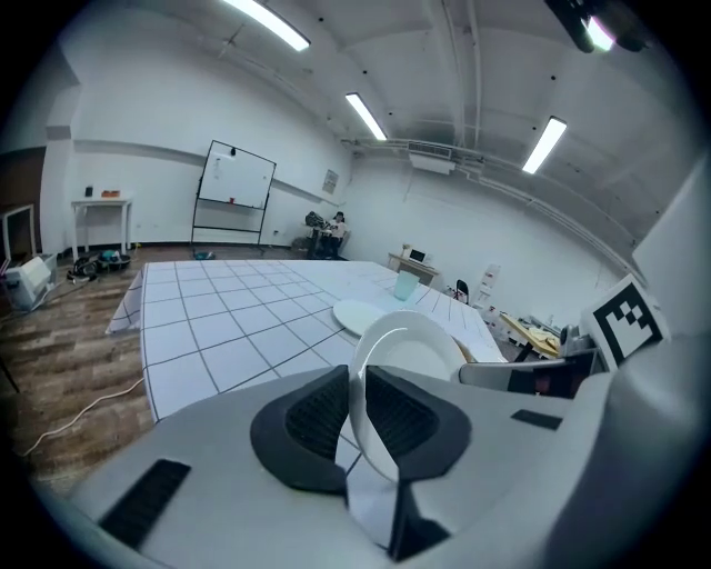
Q: camera to the plate at pixel (413, 343) distance pls
In meters, please.
A: Roughly 0.15 meters
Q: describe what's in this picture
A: A fisheye view over a gripper shows a table with a white grid-patterned covering in a white-walled room, with a whiteboard, desks and ceiling lights in the background.
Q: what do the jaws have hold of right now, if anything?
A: A white plate is held between the black fingers.
Q: From where the camera sits, does pixel (319, 221) lie nearer than pixel (371, 190)?
A: Yes
Q: What's the depth to pixel (241, 340), in meters?
A: Roughly 0.20 meters
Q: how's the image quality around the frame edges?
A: Dark corners with strong fisheye distortion
Q: Camera distance of pixel (262, 177), in meters?
A: Roughly 2.43 meters
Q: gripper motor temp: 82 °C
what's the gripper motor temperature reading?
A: 82 °C
